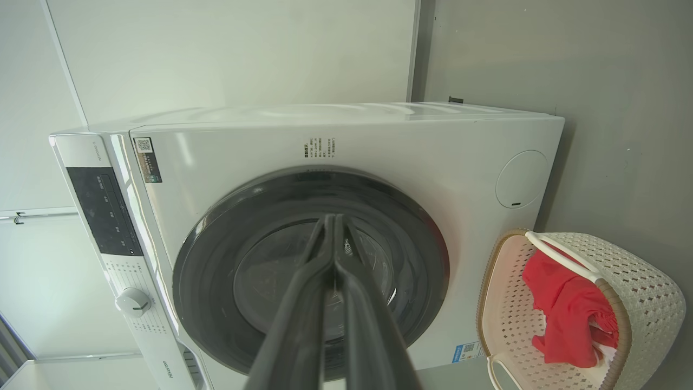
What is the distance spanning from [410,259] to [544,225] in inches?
11.86

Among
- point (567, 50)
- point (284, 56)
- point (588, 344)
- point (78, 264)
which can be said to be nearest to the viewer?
point (588, 344)

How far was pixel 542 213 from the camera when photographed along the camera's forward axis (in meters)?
0.543

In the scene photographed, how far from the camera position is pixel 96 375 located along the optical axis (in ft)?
5.305

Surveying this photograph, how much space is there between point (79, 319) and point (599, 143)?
2.338m

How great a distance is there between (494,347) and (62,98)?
152.0 centimetres

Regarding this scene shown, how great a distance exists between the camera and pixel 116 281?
1.624 ft

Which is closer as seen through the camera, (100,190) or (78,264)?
(100,190)

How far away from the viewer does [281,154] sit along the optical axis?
1.326 ft

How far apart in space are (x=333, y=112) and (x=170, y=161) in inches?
11.51

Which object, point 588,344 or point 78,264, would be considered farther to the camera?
point 78,264

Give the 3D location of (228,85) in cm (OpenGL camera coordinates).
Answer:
(-42.1, 46.8, -94.5)

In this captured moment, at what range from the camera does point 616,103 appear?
39.0cm

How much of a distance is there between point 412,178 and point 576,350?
1.176ft

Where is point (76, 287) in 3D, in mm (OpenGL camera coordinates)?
(-1468, -387, -1399)

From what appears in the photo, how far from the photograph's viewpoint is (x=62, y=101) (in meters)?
0.901

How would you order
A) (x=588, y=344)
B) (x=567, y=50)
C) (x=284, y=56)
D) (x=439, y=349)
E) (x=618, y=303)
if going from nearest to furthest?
(x=618, y=303) → (x=588, y=344) → (x=567, y=50) → (x=439, y=349) → (x=284, y=56)

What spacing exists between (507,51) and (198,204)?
0.730 metres

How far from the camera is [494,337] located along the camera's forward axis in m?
0.535

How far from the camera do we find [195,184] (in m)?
0.406

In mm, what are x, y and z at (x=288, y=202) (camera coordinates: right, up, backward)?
(-89, 22, -410)

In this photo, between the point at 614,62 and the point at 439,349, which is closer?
the point at 614,62

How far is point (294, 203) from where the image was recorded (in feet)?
1.357
